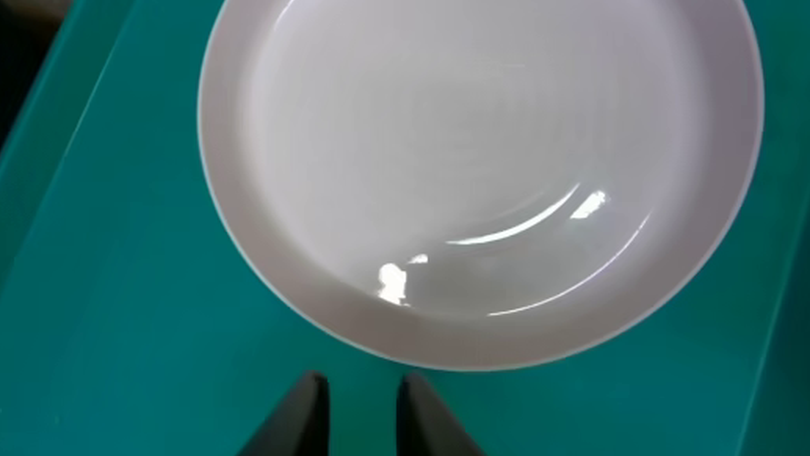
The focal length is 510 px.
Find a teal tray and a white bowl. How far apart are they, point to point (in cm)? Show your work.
Teal tray: at (108, 351), depth ≈ 19.8 cm
White bowl: at (481, 90), depth ≈ 18.9 cm
Offset across the image ≈ 17.5 cm
Depth offset = 19.8 - 18.9 = 0.9 cm
Distance = √(offset across the image² + depth offset²) = √(17.5² + 0.9²) = 17.5 cm
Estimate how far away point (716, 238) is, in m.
0.15
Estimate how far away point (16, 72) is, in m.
0.20
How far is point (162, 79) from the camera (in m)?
0.22
